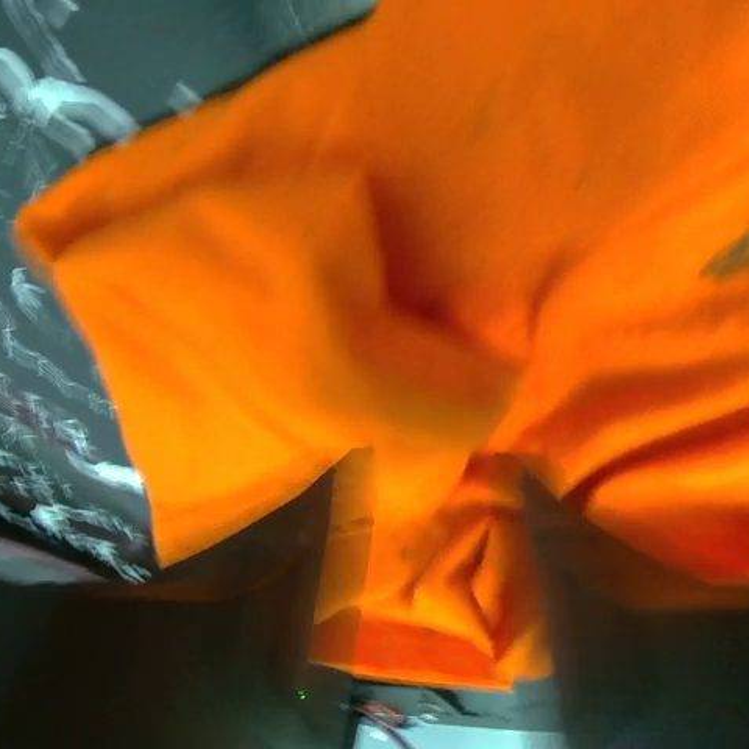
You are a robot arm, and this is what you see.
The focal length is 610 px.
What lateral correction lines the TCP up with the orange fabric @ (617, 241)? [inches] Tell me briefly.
Close to 1.5 inches to the right.
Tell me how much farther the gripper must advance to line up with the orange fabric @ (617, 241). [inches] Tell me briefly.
Estimated 0.9 inches.
